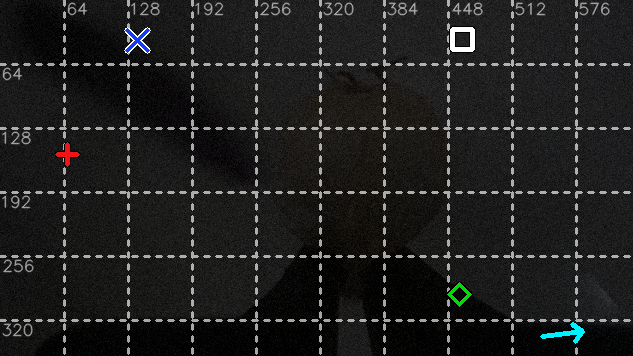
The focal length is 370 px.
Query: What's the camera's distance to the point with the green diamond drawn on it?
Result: approx. 6.7 cm
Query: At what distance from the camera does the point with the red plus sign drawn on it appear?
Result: approx. 24.0 cm
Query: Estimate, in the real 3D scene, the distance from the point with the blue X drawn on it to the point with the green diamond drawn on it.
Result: approx. 22.5 cm
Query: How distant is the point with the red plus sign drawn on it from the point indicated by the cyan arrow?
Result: approx. 27.8 cm
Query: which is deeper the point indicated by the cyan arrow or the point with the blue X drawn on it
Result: the point with the blue X drawn on it
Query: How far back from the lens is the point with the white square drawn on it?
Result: approx. 16.9 cm
